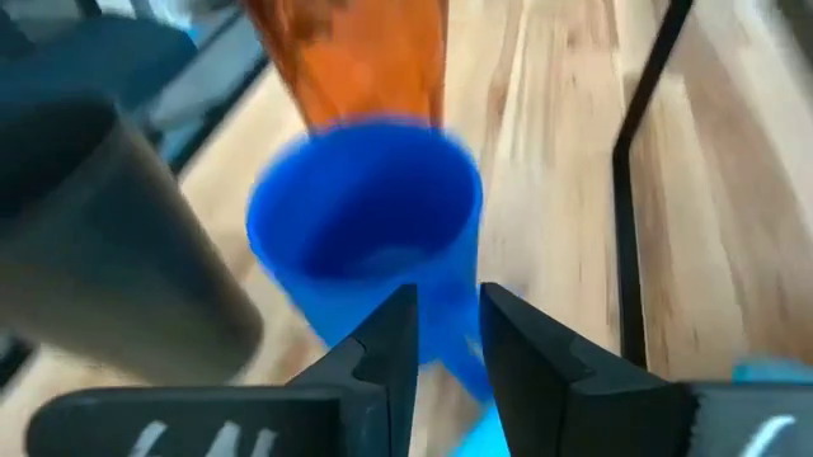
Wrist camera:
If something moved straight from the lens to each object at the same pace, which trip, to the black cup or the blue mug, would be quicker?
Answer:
the black cup
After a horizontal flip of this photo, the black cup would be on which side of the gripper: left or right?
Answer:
right
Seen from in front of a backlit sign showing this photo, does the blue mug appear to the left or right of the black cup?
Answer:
right
